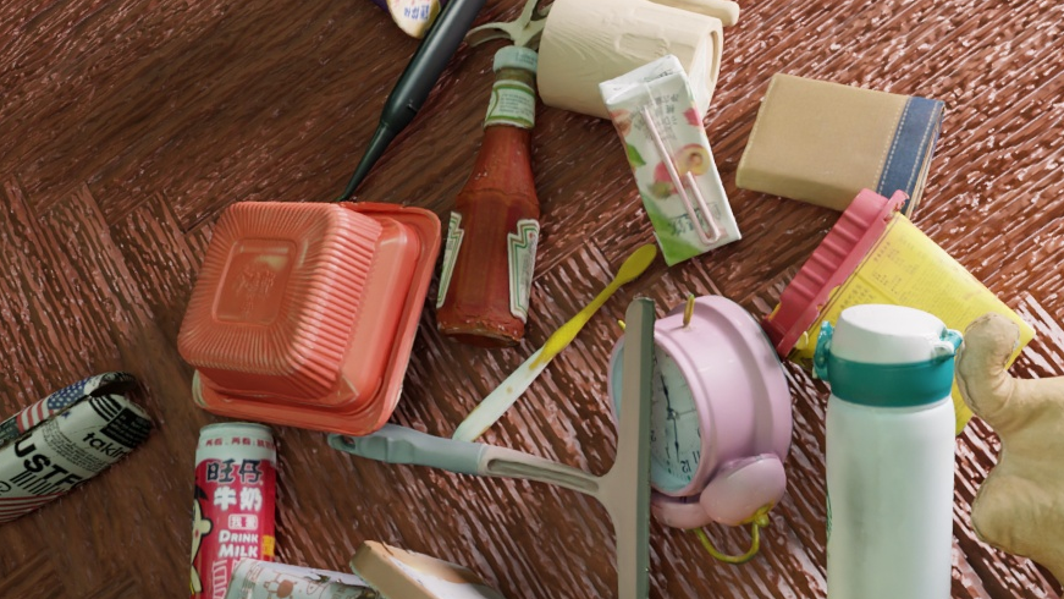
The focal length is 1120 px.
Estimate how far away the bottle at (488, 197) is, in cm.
76.3
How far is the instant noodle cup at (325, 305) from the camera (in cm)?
76.3
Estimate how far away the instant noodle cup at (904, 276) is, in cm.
65.7
